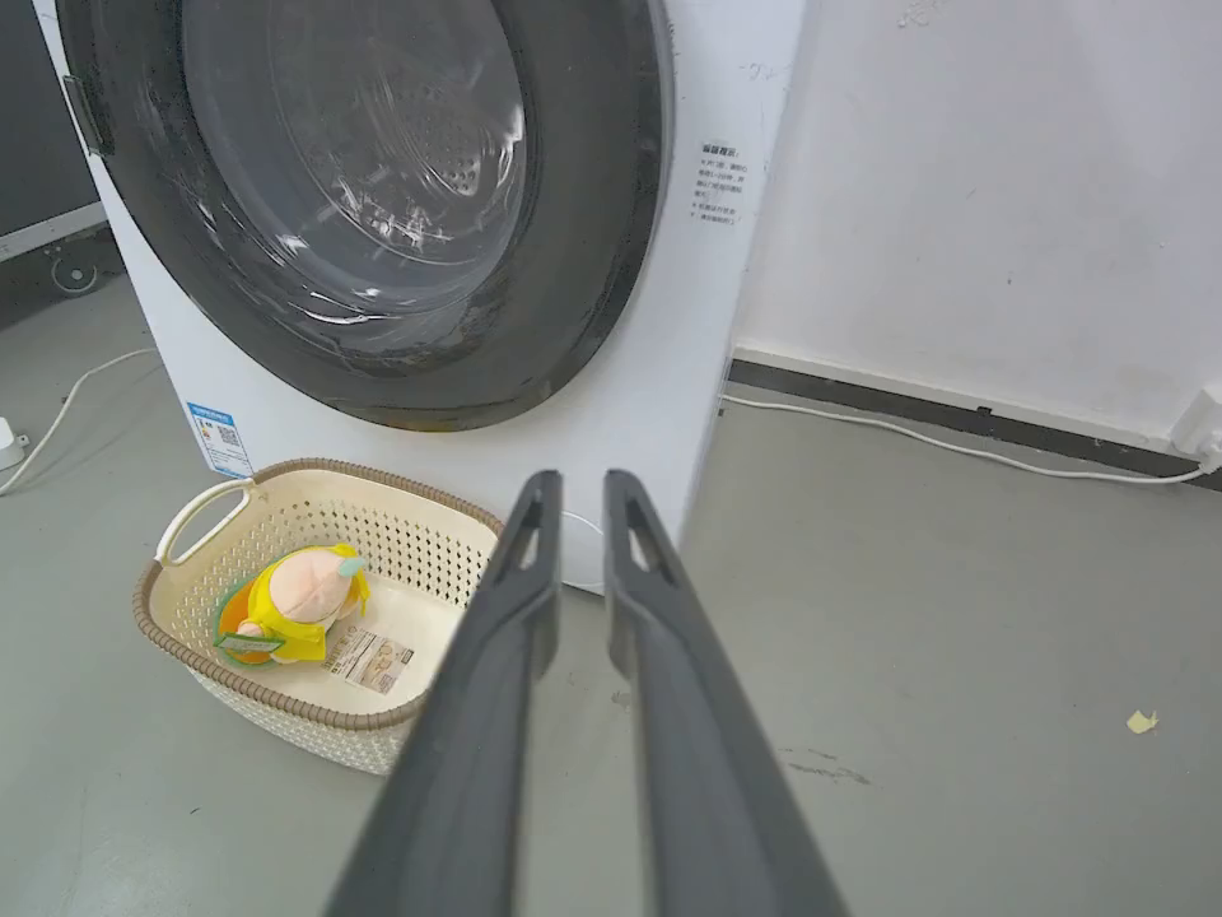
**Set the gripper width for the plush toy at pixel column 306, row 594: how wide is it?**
Roughly 3.8 in.

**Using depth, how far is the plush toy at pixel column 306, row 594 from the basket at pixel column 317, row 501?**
5.9 in

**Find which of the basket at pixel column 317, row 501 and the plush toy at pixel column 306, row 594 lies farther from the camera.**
The basket is the more distant one.

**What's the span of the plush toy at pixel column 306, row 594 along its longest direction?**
5.7 in or so.

